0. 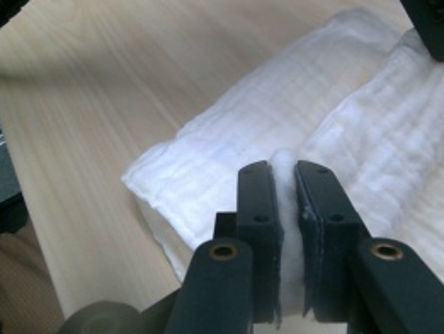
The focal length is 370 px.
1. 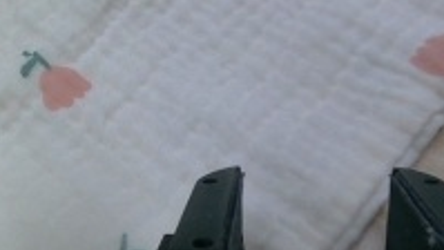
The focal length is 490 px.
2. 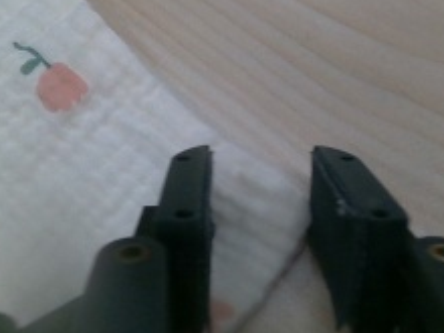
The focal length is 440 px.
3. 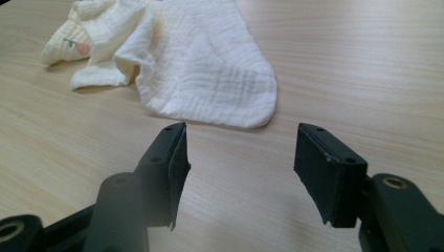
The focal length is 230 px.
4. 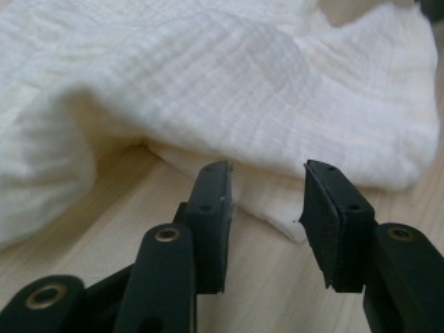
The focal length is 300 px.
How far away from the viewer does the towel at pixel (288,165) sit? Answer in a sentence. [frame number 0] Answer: From the lens, the towel at pixel (288,165) is about 10.6 cm away.
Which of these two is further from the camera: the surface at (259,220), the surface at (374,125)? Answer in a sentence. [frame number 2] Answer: For the surface at (259,220) versus the surface at (374,125), the deeper object is the surface at (374,125).
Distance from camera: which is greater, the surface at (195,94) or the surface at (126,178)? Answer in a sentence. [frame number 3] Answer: As for the surface at (195,94) and the surface at (126,178), the farther away is the surface at (195,94).
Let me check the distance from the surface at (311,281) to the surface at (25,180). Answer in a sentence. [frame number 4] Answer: The vector from the surface at (311,281) to the surface at (25,180) has a length of 12.2 cm.
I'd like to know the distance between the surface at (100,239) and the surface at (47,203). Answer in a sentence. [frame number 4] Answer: The distance from the surface at (100,239) to the surface at (47,203) is 2.5 cm.
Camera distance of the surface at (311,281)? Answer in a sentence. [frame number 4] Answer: From the lens, the surface at (311,281) is about 13.2 cm away.
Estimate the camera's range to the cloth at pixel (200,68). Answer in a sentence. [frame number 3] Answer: The distance from the camera to the cloth at pixel (200,68) is 21.9 cm.
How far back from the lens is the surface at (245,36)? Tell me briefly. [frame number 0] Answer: The surface at (245,36) sits 22.8 cm from the camera.
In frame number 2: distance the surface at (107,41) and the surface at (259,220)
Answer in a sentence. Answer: Between the surface at (107,41) and the surface at (259,220), the distance is 8.2 cm.
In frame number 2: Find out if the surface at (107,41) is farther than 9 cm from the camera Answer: yes
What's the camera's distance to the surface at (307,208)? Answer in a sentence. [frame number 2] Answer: From the lens, the surface at (307,208) is about 9.4 cm away.
